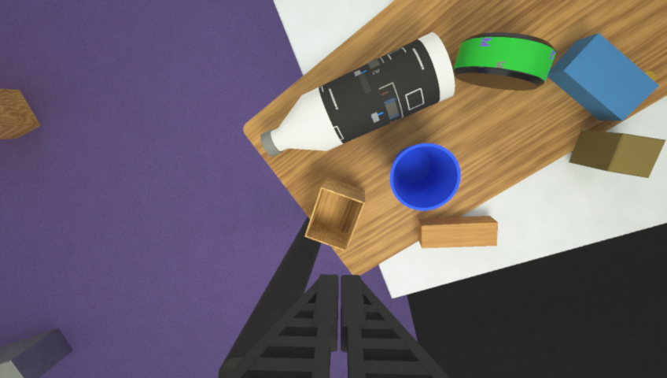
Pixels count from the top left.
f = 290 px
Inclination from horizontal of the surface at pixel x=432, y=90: 35°
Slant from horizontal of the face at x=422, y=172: 1°
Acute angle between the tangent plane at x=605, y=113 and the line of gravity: 0°
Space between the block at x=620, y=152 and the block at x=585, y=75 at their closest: 1.4 centimeters
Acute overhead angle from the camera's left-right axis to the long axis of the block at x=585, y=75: 37°
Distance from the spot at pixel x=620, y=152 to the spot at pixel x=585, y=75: 8.4 centimeters
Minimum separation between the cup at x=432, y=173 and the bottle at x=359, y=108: 3.2 centimeters
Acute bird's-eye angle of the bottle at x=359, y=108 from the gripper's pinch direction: 24°
